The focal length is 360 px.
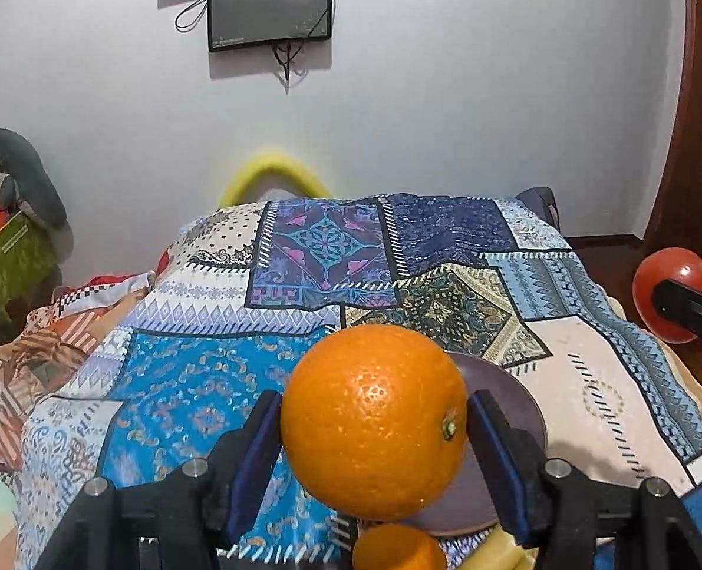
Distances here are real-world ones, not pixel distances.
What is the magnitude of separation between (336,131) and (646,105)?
1685mm

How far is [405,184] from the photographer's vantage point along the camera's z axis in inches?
54.20

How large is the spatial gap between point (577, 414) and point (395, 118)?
3.897 feet

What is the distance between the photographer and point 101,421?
26.0cm

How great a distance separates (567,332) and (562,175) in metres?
1.423

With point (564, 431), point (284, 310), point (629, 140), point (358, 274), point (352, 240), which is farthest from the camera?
point (629, 140)

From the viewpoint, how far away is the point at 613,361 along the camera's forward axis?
34.2cm

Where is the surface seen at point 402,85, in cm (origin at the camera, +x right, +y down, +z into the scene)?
(17.3, -72.0, 115.4)

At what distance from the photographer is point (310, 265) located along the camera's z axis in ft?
1.657

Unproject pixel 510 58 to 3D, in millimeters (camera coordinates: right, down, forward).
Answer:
(605, -908, 1125)

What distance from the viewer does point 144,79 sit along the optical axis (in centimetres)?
95.1

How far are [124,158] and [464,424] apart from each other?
4.614 feet

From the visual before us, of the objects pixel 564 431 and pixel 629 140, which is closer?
pixel 564 431

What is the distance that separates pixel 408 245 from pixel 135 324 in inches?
16.18

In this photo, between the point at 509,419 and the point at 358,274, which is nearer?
the point at 509,419

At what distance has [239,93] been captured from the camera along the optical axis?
42.19 inches

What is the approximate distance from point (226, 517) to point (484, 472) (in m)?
0.071

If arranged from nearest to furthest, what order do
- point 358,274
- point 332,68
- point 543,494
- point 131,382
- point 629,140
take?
point 543,494 → point 131,382 → point 358,274 → point 332,68 → point 629,140

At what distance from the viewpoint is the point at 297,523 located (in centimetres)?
22.6

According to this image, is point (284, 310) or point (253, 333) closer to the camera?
point (253, 333)

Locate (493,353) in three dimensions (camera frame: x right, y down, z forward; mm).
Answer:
(162, 77, 388)

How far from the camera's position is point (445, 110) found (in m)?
1.228

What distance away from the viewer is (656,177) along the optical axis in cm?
149.3
